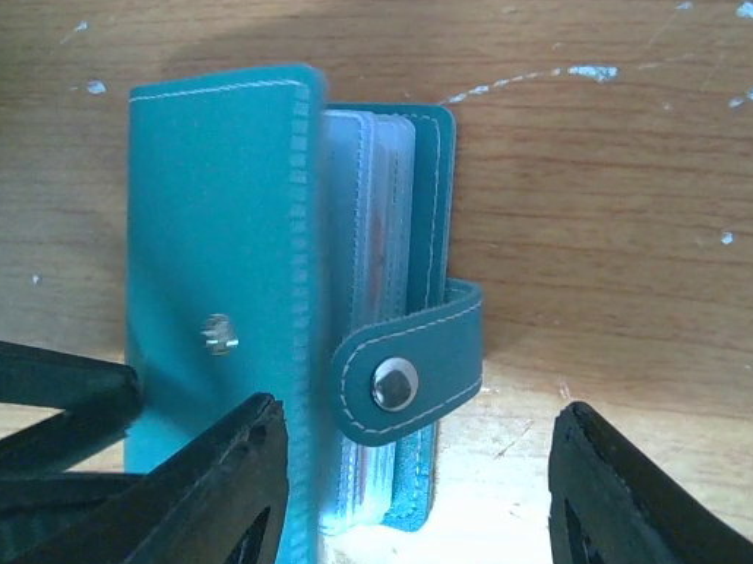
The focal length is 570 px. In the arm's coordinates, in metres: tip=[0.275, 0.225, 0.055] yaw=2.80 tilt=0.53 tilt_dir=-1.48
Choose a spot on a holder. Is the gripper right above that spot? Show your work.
Holder: pixel (220, 246)
Spot straight below the gripper: (448, 389)
Gap right in the image ≈ -0.043 m
Gap up in the image ≈ 0.029 m
Image right, in the arm's axes = (cos(yaw), sin(yaw)) = (cos(2.80), sin(2.80)) = (-0.942, 0.335)
Image up, in the arm's axes = (-sin(yaw), cos(yaw)) = (-0.335, -0.942)
Move = gap right · image right + gap up · image up = -0.043 · (-0.942, 0.335) + 0.029 · (-0.335, -0.942) = (0.031, -0.042) m
Goal = tip + move = (0.275, 0.225) + (0.031, -0.042) = (0.306, 0.183) m
Length of the move = √(0.031² + (-0.042)²) = 0.052 m
Lined up (within 0.02 m)? 0.052 ≥ 0.02, so no
